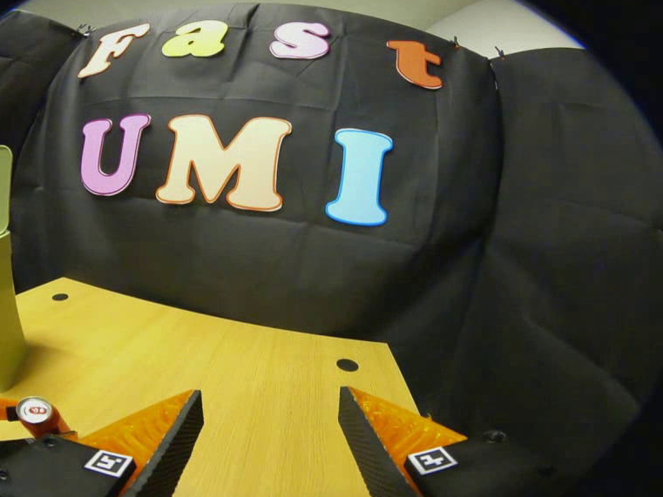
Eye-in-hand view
**Question:** Which of pixel (191, 343) or pixel (487, 375) is the shorter distance from the camera? Reply in plain English.
**Answer:** Pixel (191, 343) is closer to the camera.

**Question:** In terms of distance to the camera, which is greater: pixel (81, 231) or the table @ (239, 367)? Reply in plain English.
**Answer:** Farther: pixel (81, 231)

**Question:** Looking at this photo, is pixel (239, 119) farther from the camera than pixel (454, 279)? True or false?
**Answer:** false

**Question:** Please report the distance between the lens and pixel (383, 462). Reply in plain English.
**Answer:** 7.4 centimetres, roughly.

**Question:** Please tell me the depth of pixel (467, 368) as seen from the camera. Reply in plain English.
**Answer:** Around 75.2 centimetres.

**Question:** Tell me how far it is between pixel (81, 231) and the table @ (239, 367). Reply in plain English.
**Answer:** They're about 69.9 centimetres apart.

